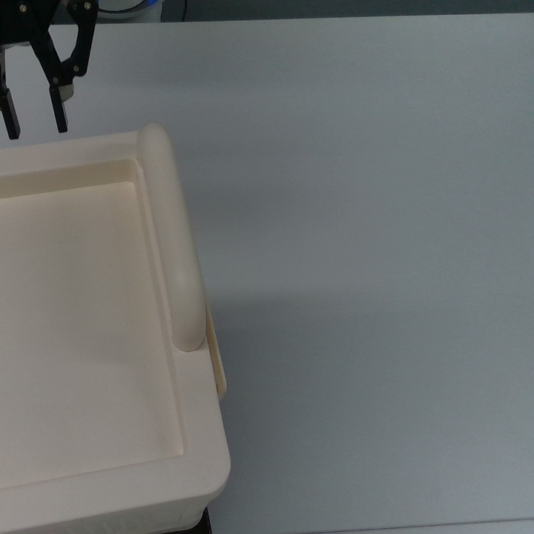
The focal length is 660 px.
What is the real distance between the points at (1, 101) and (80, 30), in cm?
8.6
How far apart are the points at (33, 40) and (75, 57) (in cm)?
3.4
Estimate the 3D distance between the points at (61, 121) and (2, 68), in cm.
6.3
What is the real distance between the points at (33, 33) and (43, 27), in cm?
1.0
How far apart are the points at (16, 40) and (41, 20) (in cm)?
2.5
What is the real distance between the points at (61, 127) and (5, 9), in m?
0.098
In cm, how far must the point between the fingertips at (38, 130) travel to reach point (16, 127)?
1.9
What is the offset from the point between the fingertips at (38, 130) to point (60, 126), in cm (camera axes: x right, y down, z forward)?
2.0, -0.1, -1.2
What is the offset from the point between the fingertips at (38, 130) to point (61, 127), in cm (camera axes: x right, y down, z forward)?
2.1, 0.0, -1.1
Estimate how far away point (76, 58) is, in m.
0.516
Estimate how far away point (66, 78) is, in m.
0.529
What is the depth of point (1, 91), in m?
0.530
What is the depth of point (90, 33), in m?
0.507
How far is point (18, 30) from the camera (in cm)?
50.3
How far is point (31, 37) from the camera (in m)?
0.501
